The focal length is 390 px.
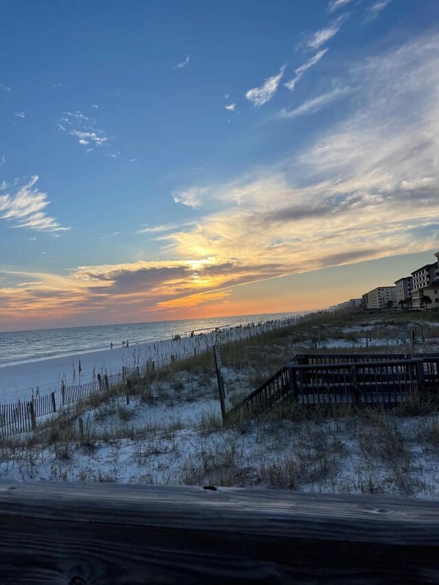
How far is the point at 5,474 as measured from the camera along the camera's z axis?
596 cm

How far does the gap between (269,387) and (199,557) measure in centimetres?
849

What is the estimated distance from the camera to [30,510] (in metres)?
1.03

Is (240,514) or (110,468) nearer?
(240,514)

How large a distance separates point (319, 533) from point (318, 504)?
88mm

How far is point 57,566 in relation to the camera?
96 centimetres

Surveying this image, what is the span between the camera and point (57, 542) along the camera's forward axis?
3.21 feet

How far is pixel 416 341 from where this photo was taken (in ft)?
75.3

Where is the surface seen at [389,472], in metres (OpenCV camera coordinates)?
(2.15, 2.29, 4.95)

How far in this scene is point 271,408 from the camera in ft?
27.8

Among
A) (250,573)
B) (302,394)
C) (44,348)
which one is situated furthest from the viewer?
(44,348)

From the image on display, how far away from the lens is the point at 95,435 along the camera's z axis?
8000 millimetres

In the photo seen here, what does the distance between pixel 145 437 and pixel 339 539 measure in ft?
24.2

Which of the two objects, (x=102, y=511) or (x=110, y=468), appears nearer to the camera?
(x=102, y=511)

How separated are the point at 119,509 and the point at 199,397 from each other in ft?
41.7

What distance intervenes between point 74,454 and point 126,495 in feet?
21.8

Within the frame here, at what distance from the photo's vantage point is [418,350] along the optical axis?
19.2 metres

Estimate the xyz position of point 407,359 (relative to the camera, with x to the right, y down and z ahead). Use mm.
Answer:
(4291, 1538, 8938)

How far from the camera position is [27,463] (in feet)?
20.7

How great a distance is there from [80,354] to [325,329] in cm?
3040

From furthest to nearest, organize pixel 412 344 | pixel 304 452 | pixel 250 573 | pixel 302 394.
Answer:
pixel 412 344 > pixel 302 394 > pixel 304 452 > pixel 250 573

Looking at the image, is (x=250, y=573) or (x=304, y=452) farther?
(x=304, y=452)

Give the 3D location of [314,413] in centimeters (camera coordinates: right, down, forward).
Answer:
(192, 244, 790)
